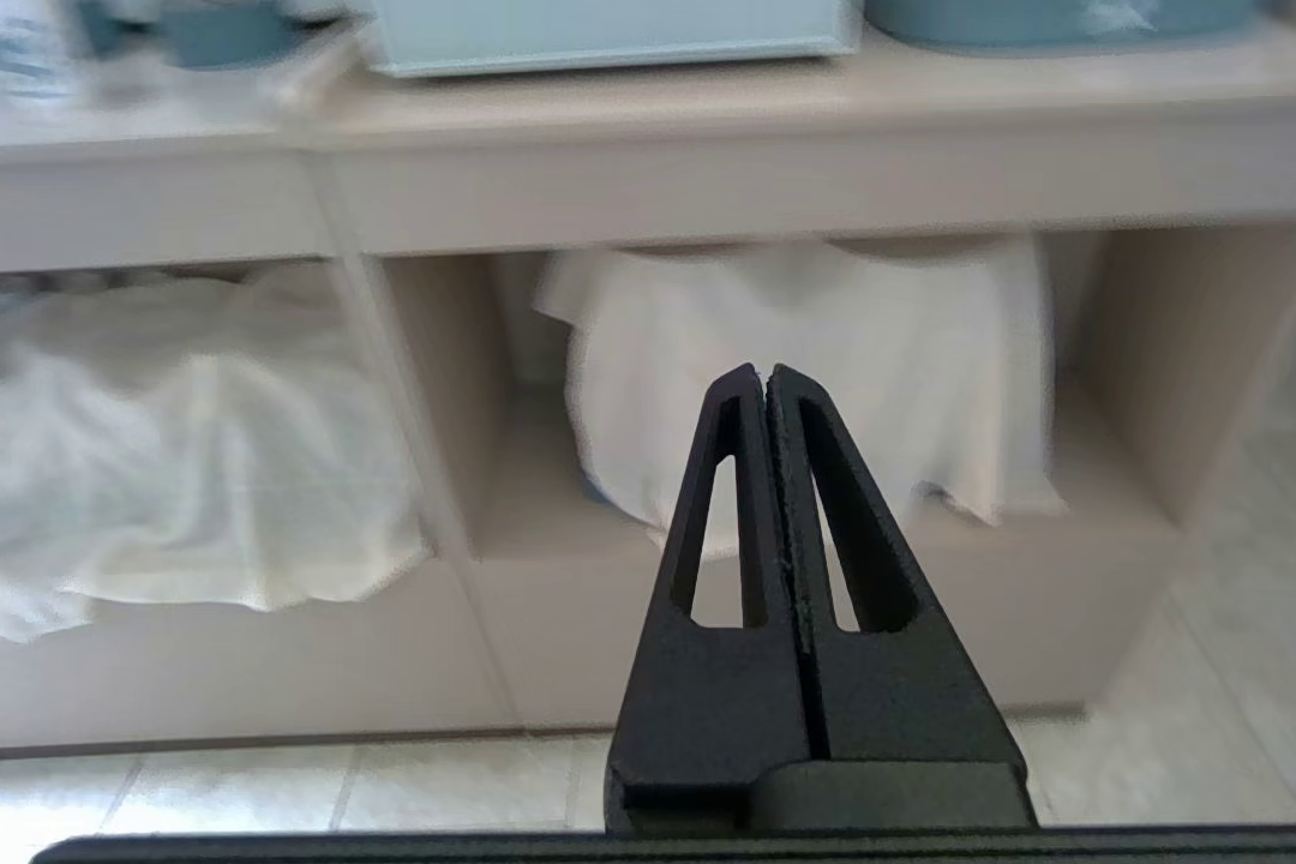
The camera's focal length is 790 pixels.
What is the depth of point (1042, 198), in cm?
62.3
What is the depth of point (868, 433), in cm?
84.7
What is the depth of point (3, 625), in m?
0.918
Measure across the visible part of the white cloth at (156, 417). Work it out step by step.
True size ≈ 39.4 cm
Edges: (140, 286), (179, 602)
Apparent size = √((179 - 140)² + (602 - 286)²) = 318 px
